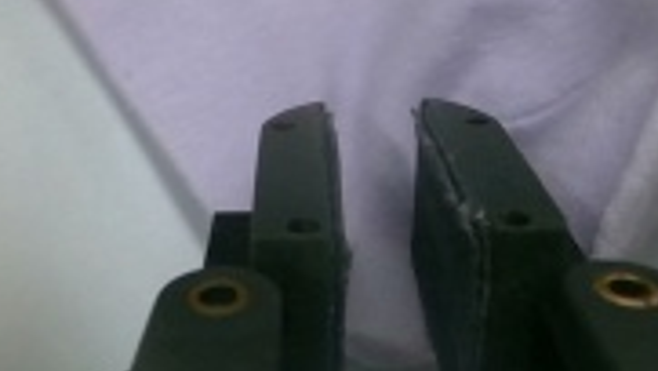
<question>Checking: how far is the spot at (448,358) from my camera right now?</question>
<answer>Roughly 8.5 centimetres from the viewpoint.</answer>
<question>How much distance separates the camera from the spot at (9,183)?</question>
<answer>Roughly 13.3 centimetres.</answer>
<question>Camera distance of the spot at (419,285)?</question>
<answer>9.6 centimetres, roughly.</answer>
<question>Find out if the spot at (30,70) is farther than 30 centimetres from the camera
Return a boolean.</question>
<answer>false</answer>
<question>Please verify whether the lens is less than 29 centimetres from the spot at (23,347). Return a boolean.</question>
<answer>true</answer>
